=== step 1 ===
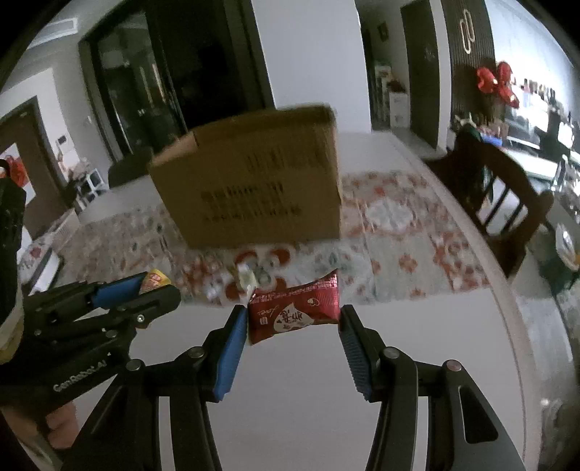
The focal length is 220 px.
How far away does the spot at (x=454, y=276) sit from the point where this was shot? ~0.211m
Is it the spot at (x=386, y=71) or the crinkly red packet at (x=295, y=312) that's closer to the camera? The crinkly red packet at (x=295, y=312)
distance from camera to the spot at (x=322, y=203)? ~0.244m
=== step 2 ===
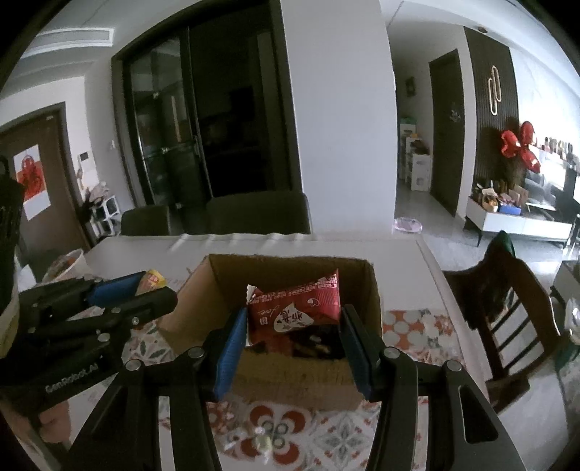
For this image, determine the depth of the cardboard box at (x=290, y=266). ~0.292m
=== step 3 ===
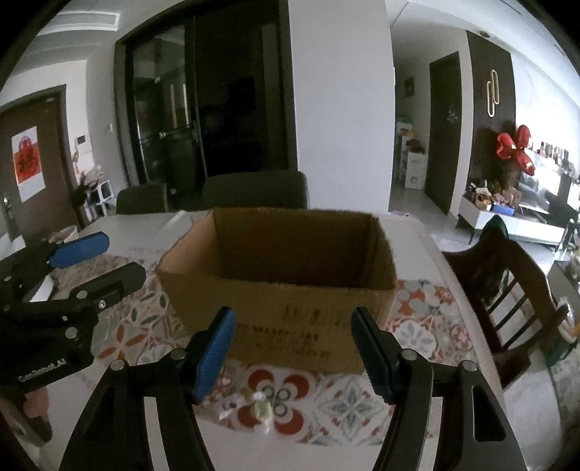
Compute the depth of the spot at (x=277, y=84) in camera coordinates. ~1.139m
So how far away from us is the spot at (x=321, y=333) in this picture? ~0.193m
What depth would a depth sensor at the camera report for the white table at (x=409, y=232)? ~0.525m
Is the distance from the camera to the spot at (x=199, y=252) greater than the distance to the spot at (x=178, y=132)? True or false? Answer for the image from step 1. False
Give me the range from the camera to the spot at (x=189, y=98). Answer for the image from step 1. ~1.248m
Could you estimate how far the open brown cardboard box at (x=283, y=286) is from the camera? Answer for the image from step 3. ~0.168m
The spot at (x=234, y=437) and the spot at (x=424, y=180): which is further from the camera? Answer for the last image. The spot at (x=424, y=180)
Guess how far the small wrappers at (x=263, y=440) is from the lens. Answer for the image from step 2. ~0.199m
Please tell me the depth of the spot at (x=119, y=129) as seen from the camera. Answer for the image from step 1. ~1.294m
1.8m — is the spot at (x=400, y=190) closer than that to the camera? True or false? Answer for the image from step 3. False
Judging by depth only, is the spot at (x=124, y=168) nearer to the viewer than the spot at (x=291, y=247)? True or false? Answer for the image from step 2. False
